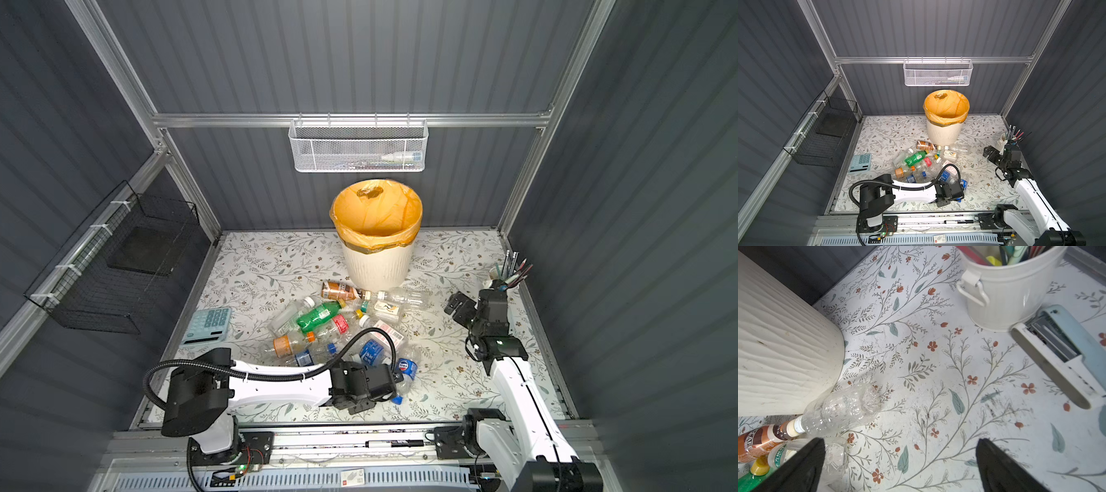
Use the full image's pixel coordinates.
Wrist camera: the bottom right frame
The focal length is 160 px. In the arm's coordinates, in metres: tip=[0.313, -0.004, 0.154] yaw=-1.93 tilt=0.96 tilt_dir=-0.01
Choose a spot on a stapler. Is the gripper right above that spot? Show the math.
Stapler: at (1072, 351)
Spot straight below the gripper: (945, 437)
Gap right in the picture ≈ 0.144 m
Gap up in the picture ≈ 0.077 m
Picture right, in the arm's axes = (cos(yaw), sin(yaw)) = (cos(-1.93), sin(-1.93)) = (-0.352, -0.936)
Picture up, in the arm's axes = (-sin(yaw), cos(yaw)) = (0.936, -0.352)
Move = gap right × picture right + gap up × picture up = 0.144 × (-0.352, -0.936) + 0.077 × (0.936, -0.352) = (0.021, -0.162) m
Target = tip + move = (0.313, -0.004) + (0.021, -0.162) = (0.334, -0.166) m
Length of the move = √(0.021² + (-0.162)²) = 0.163 m
Lined up (within 0.02 m)? 0.163 ≥ 0.02, so no
